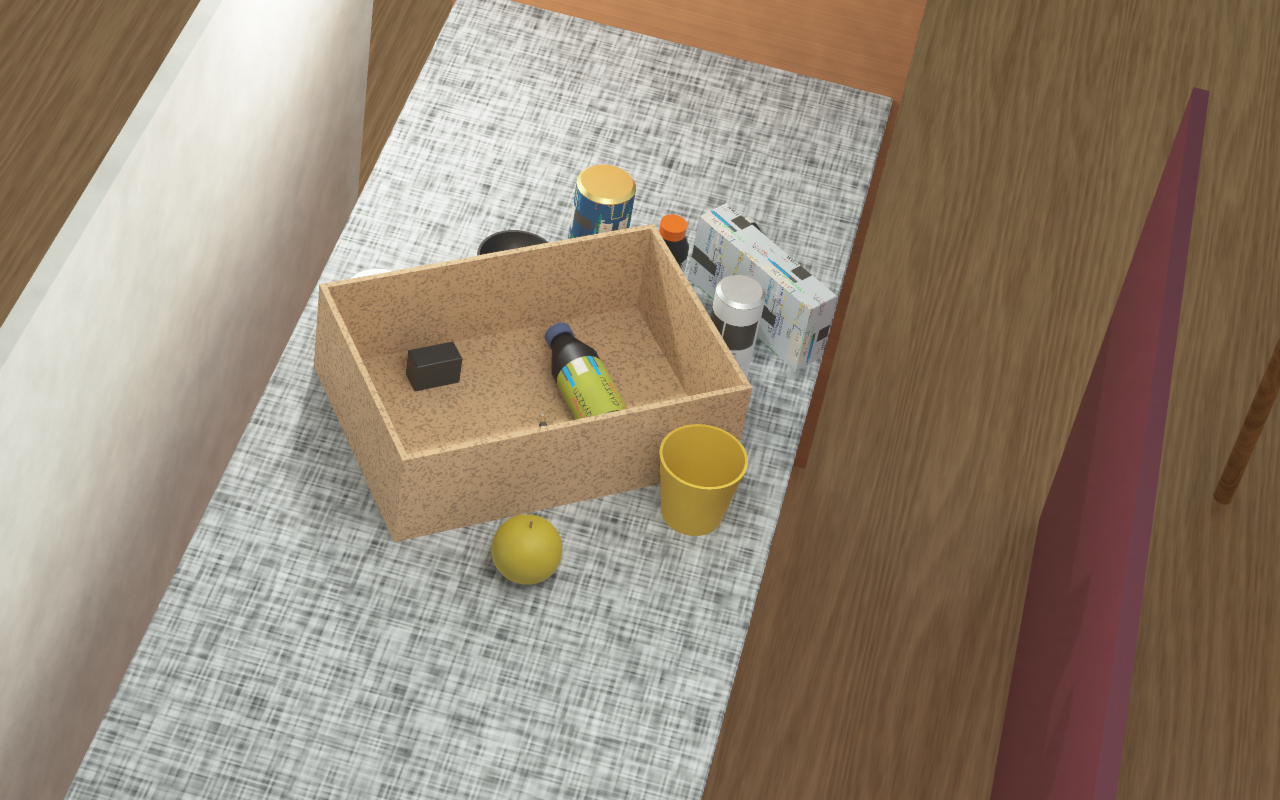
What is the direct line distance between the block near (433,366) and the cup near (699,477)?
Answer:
0.31 m
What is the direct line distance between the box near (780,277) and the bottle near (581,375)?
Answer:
0.26 m
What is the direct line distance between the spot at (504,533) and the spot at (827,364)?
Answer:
1.08 m
